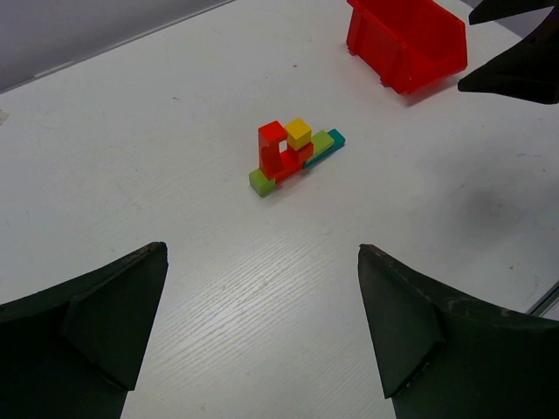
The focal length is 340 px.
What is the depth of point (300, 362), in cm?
36.1
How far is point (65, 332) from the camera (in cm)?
7.9
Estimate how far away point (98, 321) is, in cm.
9.4
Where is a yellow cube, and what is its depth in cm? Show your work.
Location: (298, 130)
Edge pixels: (291, 123), (305, 145)
Size in pixels = √((305 - 291)² + (145 - 123)²) = 26 px
Real size ≈ 3.2 cm
Distance from the camera = focal length · real size / size in pixels = 340 · 3.2 / 26 = 41.8 cm
